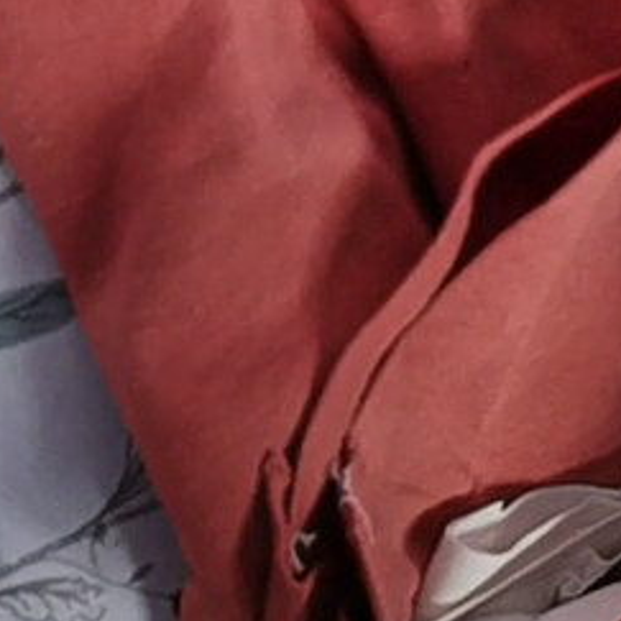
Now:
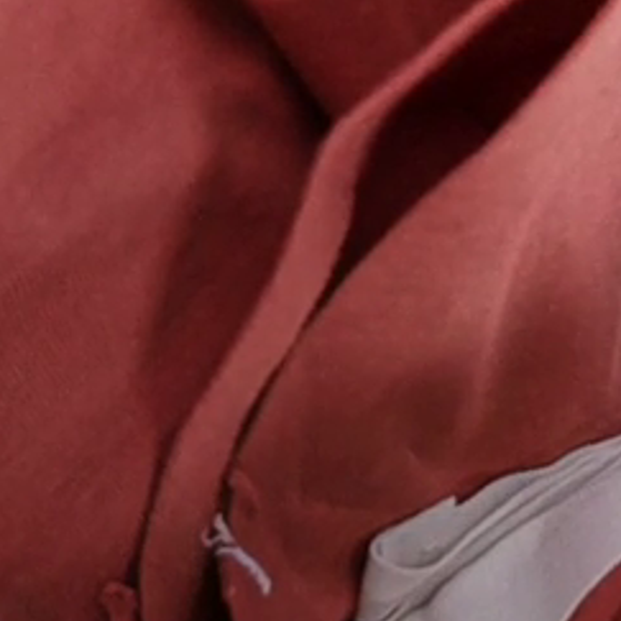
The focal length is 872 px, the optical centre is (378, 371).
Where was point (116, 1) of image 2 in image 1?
[300, 17]
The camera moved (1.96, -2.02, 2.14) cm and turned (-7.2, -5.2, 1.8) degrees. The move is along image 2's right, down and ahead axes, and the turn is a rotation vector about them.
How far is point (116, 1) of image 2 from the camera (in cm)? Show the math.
In image 1: (300, 17)
Lens distortion: too large to triangulate
Depth ≈ 6.5 cm
